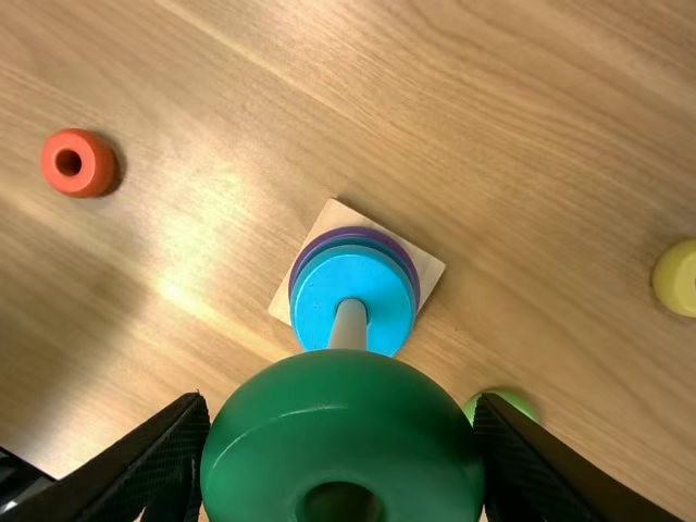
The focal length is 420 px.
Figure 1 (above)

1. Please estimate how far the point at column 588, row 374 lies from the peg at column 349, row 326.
208 mm
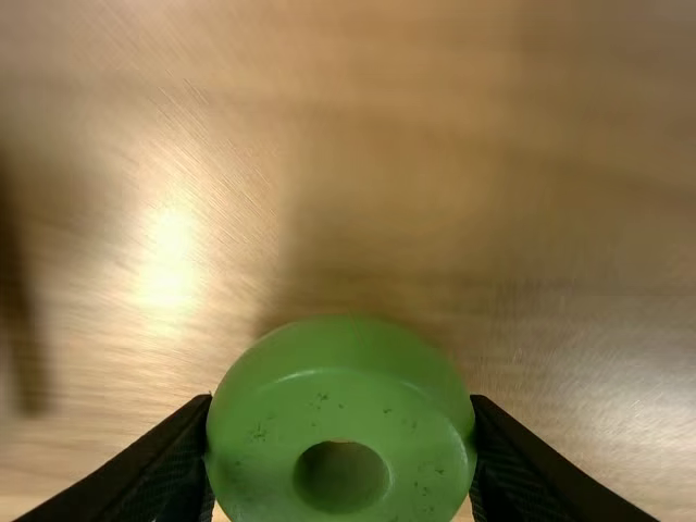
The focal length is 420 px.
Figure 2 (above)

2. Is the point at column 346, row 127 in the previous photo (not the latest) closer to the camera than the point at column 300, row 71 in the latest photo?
no
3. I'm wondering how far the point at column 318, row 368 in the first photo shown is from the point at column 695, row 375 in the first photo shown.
316 mm
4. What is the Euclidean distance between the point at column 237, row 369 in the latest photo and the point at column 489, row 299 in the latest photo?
63 mm
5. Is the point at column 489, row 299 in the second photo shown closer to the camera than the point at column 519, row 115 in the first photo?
yes
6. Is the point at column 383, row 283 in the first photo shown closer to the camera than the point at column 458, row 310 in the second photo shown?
no
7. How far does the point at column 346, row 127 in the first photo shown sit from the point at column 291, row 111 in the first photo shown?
36 mm
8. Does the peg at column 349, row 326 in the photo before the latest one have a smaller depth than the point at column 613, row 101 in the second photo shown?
no
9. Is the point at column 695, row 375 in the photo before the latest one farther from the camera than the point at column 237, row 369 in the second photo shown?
yes
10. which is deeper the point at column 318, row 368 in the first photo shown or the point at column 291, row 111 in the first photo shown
the point at column 291, row 111 in the first photo shown
